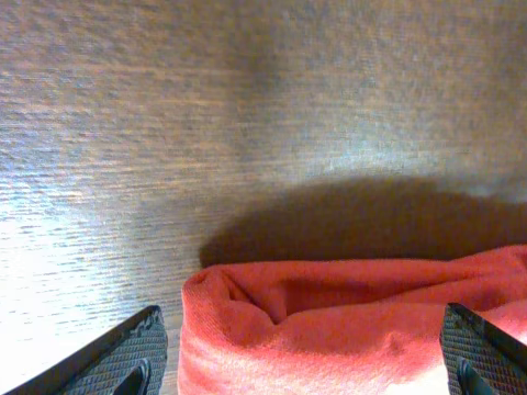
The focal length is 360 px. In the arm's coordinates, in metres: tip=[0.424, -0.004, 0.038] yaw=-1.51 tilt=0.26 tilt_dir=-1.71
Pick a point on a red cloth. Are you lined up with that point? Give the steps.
Red cloth: pixel (301, 327)
Going straight down, the gripper lands at: (271, 225)
Error right in the image ~ 0.004 m
Error up in the image ~ -0.020 m
Image right, in the arm's axes = (cos(yaw), sin(yaw)) = (cos(-1.51), sin(-1.51)) = (0.061, -0.998)
Image up, in the arm's axes = (-sin(yaw), cos(yaw)) = (0.998, 0.061)
Move = error right * image right + error up * image up = 0.004 * (0.061, -0.998) + (-0.020) * (0.998, 0.061) = (-0.020, -0.005) m
Goal = tip + move = (0.424, -0.004) + (-0.020, -0.005) = (0.404, -0.009) m
Length of the move = sqrt((-0.020)**2 + (-0.005)**2) = 0.021 m
Lined up (within 0.02 m)? 0.021 >= 0.02, so no
